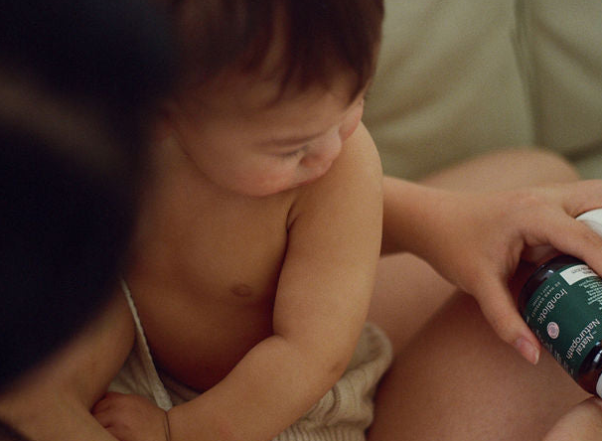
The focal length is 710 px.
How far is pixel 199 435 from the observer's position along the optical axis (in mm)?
568

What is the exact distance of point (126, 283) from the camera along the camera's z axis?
629 mm

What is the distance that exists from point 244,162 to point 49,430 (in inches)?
8.8

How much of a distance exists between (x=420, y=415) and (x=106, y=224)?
1.55ft

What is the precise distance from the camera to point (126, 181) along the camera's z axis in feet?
0.97

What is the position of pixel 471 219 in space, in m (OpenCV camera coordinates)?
(0.17, 0.00, 0.70)

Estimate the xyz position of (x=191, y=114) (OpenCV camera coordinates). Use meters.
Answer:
(-0.08, -0.07, 0.50)

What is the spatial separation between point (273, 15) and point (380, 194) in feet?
0.75

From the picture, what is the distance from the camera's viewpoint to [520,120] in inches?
41.5

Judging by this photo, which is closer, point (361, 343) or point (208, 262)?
point (208, 262)

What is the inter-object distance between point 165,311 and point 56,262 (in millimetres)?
360

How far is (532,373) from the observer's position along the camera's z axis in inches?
25.7

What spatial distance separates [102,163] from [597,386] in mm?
433

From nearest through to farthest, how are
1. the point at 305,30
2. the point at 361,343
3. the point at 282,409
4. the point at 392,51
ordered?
the point at 305,30 < the point at 282,409 < the point at 361,343 < the point at 392,51

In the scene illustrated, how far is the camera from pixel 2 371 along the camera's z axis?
302 millimetres

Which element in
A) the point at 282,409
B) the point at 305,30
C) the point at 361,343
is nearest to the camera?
the point at 305,30

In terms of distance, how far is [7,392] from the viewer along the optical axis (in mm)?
320

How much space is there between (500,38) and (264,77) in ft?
2.08

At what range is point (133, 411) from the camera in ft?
1.86

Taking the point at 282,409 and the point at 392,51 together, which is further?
the point at 392,51

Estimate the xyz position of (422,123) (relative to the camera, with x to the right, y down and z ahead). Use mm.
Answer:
(171, -135, 1013)

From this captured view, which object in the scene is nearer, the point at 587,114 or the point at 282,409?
the point at 282,409

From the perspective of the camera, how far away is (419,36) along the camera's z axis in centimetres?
96
